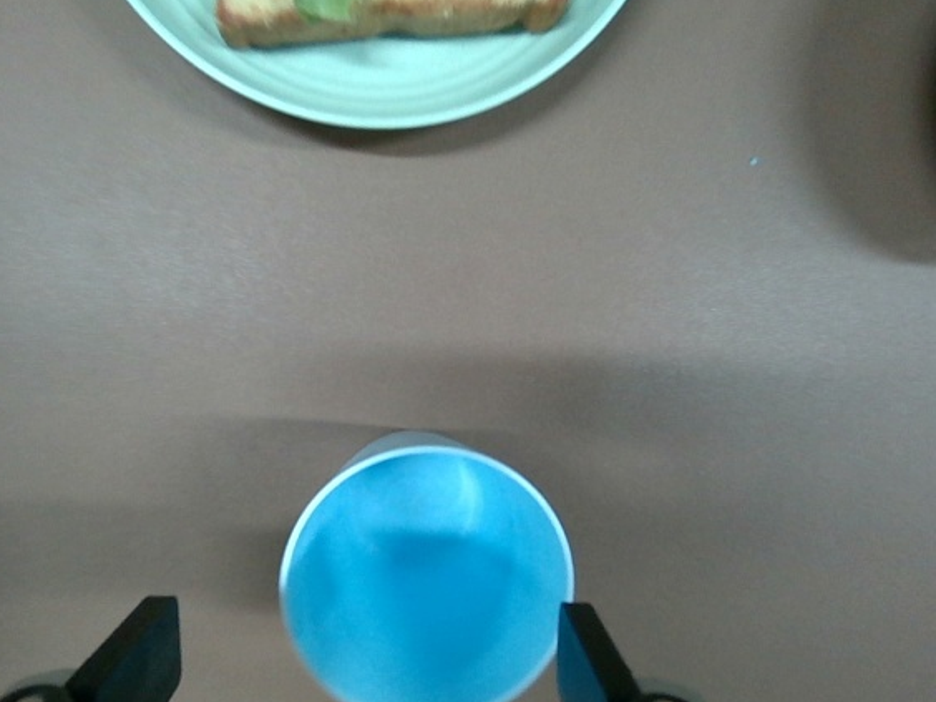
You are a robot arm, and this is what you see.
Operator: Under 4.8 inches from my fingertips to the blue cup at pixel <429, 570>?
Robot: yep
